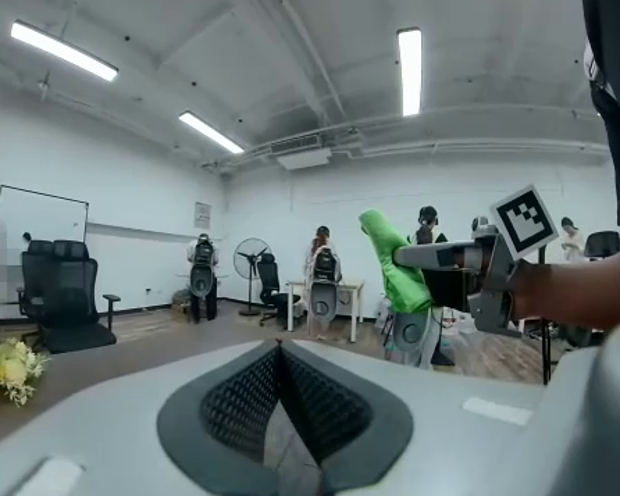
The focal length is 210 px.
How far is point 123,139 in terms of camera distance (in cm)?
229.4

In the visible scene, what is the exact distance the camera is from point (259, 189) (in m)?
4.405

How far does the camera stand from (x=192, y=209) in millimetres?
3797

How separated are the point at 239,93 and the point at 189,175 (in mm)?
2048

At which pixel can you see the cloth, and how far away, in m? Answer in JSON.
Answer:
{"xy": [406, 289], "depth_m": 0.252}

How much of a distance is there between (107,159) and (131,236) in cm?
130.9

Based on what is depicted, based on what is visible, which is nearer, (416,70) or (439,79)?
(416,70)

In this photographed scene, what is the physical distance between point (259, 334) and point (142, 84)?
3251 mm

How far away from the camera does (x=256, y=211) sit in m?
4.382

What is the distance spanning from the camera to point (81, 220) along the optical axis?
1.727m

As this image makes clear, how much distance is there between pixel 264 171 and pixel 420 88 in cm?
341.7

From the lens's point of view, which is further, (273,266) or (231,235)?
(231,235)

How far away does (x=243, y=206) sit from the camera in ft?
14.747

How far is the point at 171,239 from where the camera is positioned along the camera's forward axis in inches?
134.01

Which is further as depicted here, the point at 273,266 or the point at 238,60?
the point at 273,266

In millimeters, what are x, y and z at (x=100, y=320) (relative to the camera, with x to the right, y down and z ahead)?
(-2921, 1098, 2036)

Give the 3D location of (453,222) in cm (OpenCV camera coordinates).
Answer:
(235.0, -38.1, 316.4)

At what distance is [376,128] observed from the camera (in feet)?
10.206
